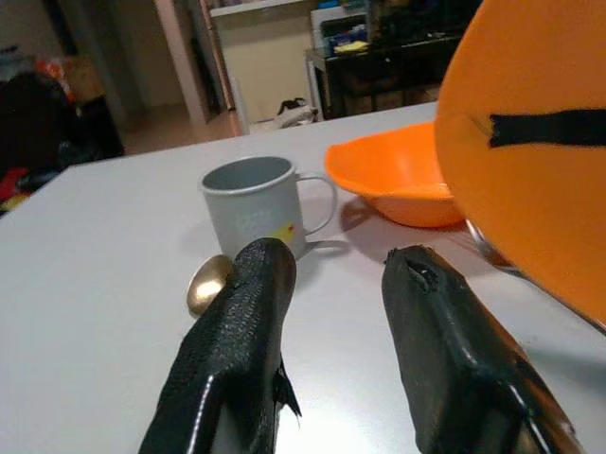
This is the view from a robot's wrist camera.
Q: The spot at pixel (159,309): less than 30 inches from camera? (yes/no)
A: yes
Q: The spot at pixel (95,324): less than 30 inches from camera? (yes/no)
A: yes
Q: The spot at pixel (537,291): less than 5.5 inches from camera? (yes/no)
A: no
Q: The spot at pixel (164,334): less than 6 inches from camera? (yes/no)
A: no
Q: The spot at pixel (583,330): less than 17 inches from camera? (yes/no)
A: yes
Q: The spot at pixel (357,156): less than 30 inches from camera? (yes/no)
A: yes
